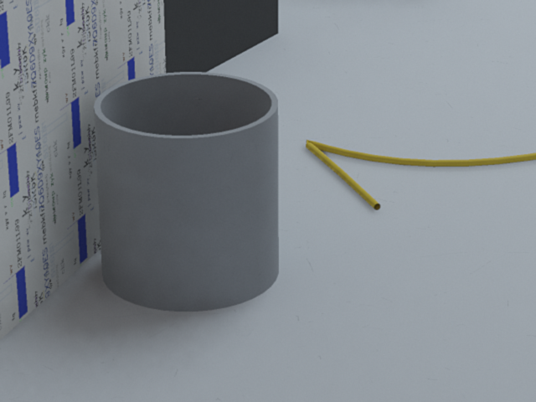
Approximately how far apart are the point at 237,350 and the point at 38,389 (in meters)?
0.090

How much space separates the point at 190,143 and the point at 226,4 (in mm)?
348

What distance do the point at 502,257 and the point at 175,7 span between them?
0.300 meters

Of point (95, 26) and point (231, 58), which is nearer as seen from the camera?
point (95, 26)

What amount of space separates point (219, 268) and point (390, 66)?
1.131 feet

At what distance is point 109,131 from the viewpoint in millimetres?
783

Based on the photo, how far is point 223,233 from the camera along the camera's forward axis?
0.789 m

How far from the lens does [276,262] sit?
2.719 ft

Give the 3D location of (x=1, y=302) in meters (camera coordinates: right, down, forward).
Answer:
(-0.119, 0.045, 0.772)

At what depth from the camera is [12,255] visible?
776mm

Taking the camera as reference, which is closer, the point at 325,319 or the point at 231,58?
the point at 325,319

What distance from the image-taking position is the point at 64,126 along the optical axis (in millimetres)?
805

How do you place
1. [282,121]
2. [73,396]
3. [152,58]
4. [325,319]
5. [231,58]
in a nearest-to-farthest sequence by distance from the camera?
[73,396] < [325,319] < [152,58] < [282,121] < [231,58]

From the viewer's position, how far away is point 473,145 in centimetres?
98.4

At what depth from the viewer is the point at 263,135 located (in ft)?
2.581

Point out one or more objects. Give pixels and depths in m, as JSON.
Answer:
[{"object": "mug", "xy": [188, 190], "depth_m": 0.777}]

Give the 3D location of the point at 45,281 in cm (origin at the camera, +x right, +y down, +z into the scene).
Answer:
(-10.4, 3.8, 81.0)

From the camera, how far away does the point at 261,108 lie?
2.712ft
